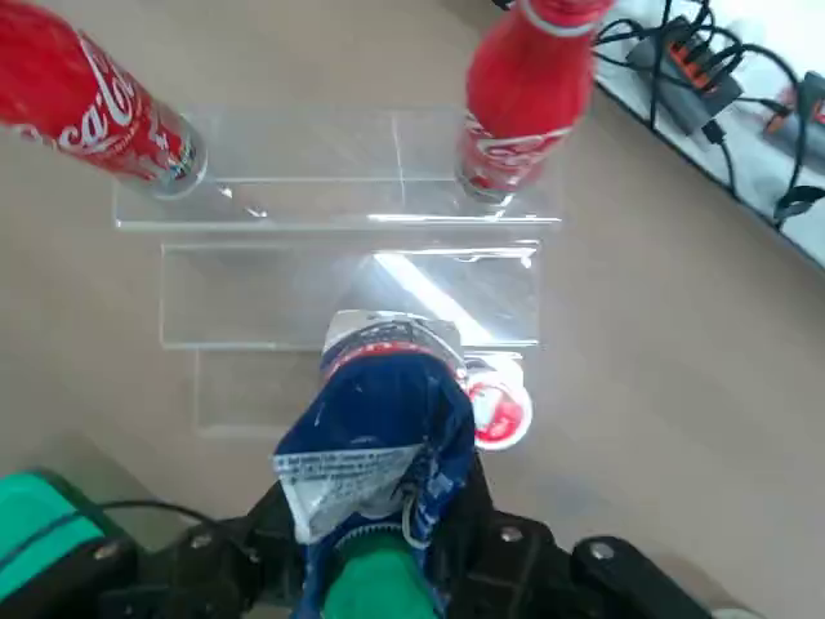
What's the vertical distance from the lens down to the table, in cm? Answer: The camera is at 46.3cm.
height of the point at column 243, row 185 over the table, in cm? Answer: It's 15.0cm up.
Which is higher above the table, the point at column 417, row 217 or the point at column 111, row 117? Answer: It's the point at column 111, row 117.
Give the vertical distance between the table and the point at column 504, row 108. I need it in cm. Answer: It's 27.1cm up.
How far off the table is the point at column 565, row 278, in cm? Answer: It's 0.0cm up.
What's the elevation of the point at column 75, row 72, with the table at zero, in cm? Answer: Its height is 26.6cm.
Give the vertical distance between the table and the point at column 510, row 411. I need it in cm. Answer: Its height is 11.2cm.
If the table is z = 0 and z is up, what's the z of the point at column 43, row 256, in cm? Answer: Its height is 0.0cm.
